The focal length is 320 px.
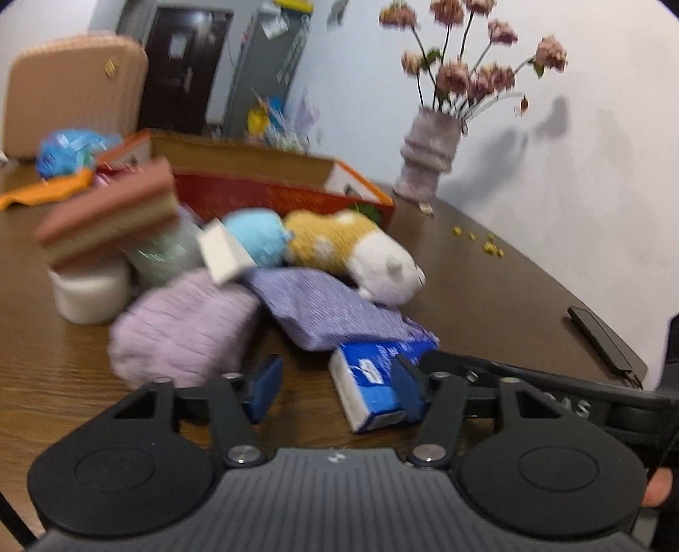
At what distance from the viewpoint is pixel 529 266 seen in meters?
0.605

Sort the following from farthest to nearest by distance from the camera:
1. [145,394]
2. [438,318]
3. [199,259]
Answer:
[438,318], [199,259], [145,394]

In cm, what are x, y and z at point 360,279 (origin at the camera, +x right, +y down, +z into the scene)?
(1.9, -0.3, 27.1)

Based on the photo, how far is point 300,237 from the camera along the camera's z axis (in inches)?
10.64

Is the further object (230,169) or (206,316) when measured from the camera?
(230,169)

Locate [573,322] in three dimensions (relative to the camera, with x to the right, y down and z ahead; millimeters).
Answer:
(385, 65, 414)

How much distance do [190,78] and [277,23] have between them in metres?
2.026

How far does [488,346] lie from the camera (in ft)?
0.924

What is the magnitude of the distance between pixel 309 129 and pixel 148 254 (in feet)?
7.206

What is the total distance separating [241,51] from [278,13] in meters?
0.523

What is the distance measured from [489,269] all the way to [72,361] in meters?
0.543

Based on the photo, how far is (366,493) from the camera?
0.048m

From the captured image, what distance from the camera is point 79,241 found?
0.141m

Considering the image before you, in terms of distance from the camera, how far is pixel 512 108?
0.684 meters

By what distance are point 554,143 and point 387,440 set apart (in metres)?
0.784

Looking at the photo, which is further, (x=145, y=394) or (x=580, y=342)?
(x=580, y=342)

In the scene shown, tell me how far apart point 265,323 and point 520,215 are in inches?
28.96

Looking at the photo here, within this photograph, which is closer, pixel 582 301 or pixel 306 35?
pixel 582 301

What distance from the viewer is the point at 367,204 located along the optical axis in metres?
0.346

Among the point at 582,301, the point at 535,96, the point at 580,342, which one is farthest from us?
the point at 535,96

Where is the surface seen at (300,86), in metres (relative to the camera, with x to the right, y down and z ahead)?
(-0.334, -1.715, 2.374)

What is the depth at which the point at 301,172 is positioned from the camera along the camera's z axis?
0.524 metres

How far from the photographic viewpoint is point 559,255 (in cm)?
60.4
